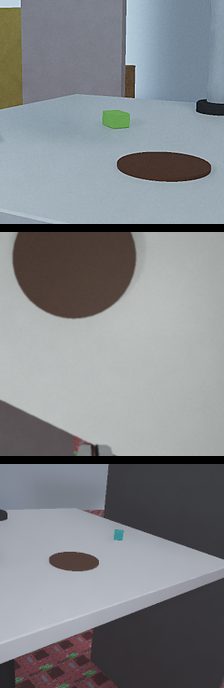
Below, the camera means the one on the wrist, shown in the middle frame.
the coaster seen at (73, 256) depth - 284 millimetres
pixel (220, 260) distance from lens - 303 millimetres
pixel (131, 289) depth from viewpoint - 309 millimetres
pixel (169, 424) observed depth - 405 millimetres
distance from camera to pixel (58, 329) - 324 millimetres
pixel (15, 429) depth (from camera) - 807 millimetres
